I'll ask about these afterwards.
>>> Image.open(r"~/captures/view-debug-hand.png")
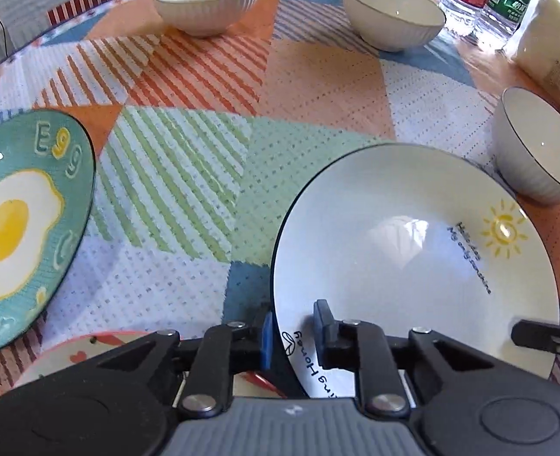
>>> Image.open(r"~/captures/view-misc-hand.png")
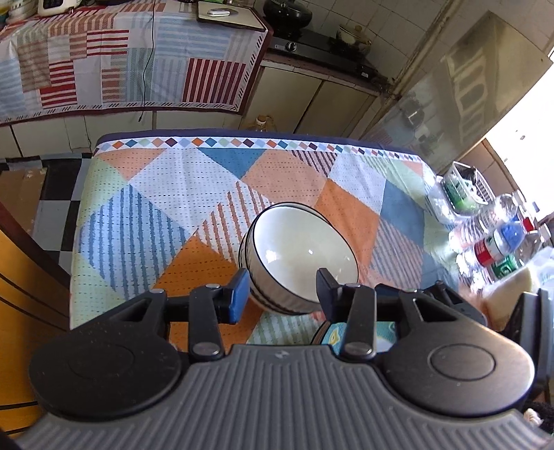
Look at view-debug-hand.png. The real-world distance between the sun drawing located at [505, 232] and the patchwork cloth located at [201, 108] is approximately 25.5 cm.
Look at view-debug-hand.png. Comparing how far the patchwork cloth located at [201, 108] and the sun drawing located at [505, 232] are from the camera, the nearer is the sun drawing.
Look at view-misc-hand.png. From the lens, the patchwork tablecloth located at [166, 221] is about 31.7 cm away.
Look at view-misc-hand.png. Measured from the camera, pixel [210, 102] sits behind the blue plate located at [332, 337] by 84.4 cm.
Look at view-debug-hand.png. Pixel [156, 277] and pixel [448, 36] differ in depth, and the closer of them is pixel [156, 277].
